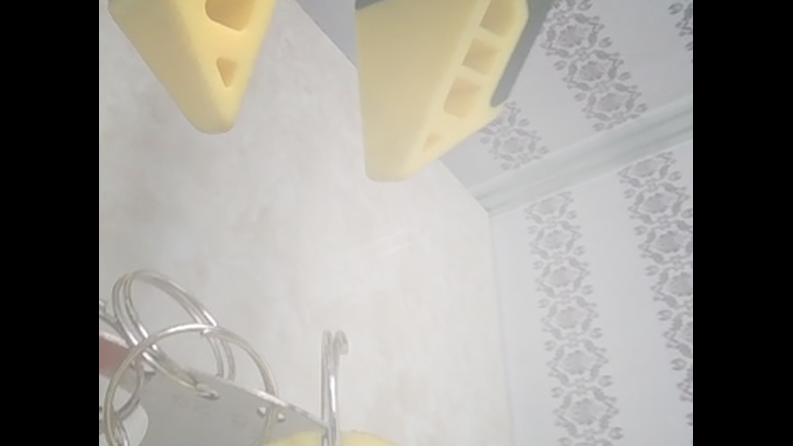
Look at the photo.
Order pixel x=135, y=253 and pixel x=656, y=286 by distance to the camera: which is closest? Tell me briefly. Comparing pixel x=135, y=253 and pixel x=656, y=286, the smaller distance from the camera belongs to pixel x=135, y=253.
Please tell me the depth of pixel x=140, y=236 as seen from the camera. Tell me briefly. In this image, the depth of pixel x=140, y=236 is roughly 38.8 cm.
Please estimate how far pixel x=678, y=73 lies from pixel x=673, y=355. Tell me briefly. From pixel x=678, y=73 to pixel x=673, y=355 it is 33.9 cm.
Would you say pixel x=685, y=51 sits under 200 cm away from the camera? yes
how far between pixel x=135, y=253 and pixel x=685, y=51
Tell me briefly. The distance from pixel x=135, y=253 to pixel x=685, y=51 is 68.6 cm.
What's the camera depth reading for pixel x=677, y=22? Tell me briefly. From the viewpoint of this photo, pixel x=677, y=22 is 77.7 cm away.
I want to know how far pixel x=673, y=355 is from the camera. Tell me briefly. Pixel x=673, y=355 is at a depth of 73.2 cm.
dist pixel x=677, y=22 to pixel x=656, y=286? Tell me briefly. The straight-line distance between pixel x=677, y=22 and pixel x=656, y=286 is 30.0 cm.
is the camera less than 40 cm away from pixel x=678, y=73 no
